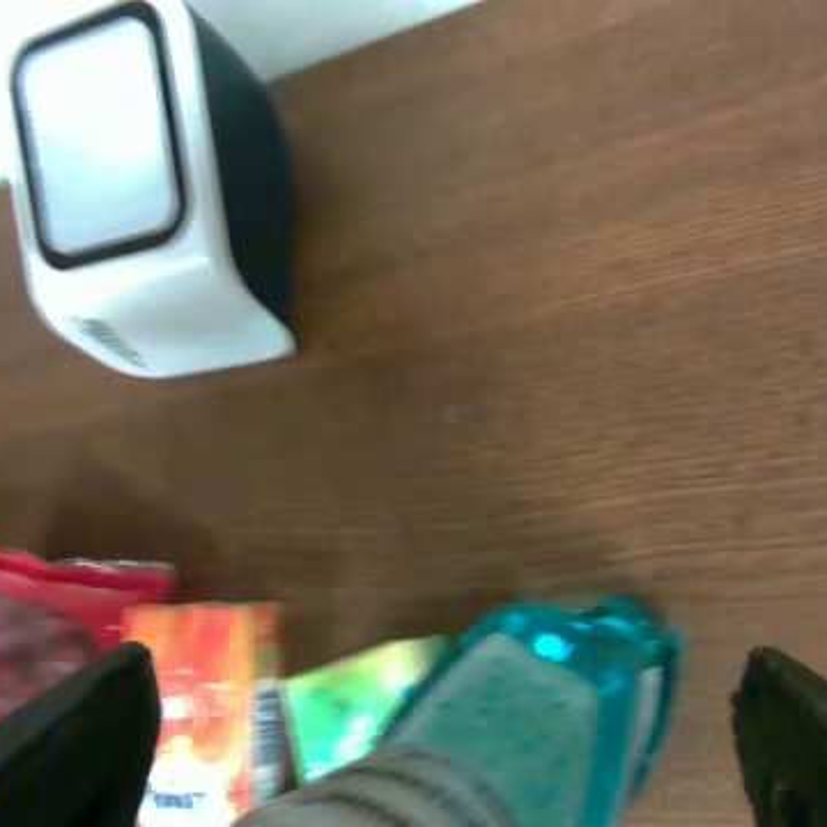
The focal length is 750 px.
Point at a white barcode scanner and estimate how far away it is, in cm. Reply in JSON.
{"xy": [152, 180], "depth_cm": 26.0}
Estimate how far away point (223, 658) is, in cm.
25.1
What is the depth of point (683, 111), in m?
0.271
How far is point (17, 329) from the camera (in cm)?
37.7
